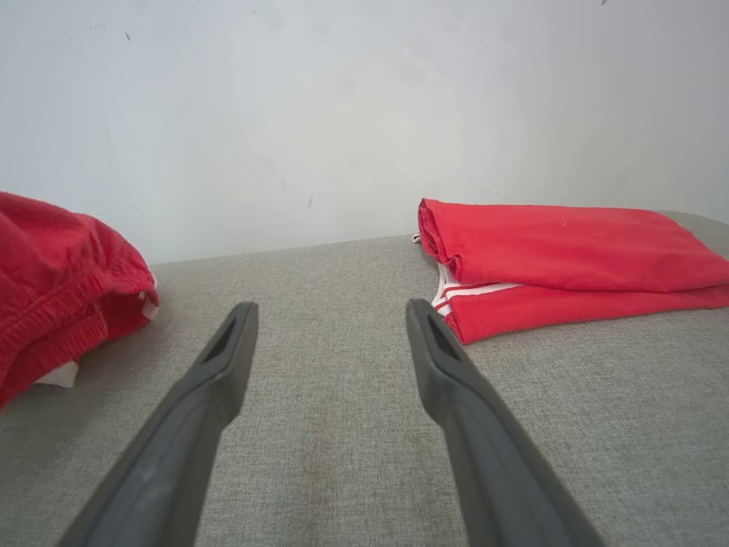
Of the spot at (659, 458) and the spot at (289, 338), the more distant from the viewpoint is the spot at (289, 338).
Of the spot at (214, 523) and the spot at (68, 113), the more distant from the viewpoint is the spot at (68, 113).
Of the spot at (506, 511) and the spot at (153, 106), the more distant from the viewpoint is the spot at (153, 106).
